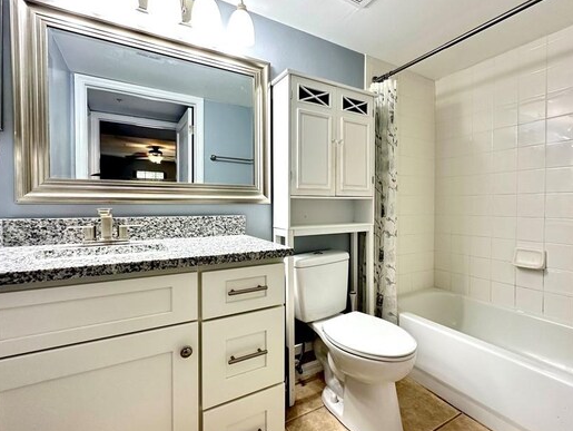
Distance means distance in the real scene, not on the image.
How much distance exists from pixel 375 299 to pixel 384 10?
1.72 metres

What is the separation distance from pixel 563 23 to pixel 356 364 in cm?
217

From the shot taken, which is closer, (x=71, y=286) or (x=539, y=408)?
(x=71, y=286)

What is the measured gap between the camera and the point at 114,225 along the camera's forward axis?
1.23 m

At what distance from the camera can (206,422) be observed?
3.06 ft

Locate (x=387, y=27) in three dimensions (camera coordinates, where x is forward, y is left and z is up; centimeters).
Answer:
(157, -61, 112)

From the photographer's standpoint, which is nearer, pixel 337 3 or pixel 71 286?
pixel 71 286

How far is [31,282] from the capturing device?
72cm

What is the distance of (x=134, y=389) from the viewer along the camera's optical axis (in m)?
0.84

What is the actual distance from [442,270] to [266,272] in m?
1.81

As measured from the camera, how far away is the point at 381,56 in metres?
1.90

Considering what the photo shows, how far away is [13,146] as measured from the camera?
113cm

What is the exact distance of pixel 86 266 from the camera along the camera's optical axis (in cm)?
75

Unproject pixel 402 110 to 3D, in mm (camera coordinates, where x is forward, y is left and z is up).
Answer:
(2063, -911, 816)

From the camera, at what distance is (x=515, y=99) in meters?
1.69

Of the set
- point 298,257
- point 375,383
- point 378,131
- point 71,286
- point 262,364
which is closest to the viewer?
point 71,286

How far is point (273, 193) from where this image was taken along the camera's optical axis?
5.18ft

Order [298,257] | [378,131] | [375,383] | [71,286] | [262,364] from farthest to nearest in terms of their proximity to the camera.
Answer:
[378,131], [298,257], [375,383], [262,364], [71,286]

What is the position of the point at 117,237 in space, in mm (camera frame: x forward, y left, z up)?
(1211, 691, -90)

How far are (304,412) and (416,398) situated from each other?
0.63 metres

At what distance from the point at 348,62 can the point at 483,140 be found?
1123mm

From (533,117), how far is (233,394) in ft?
7.31
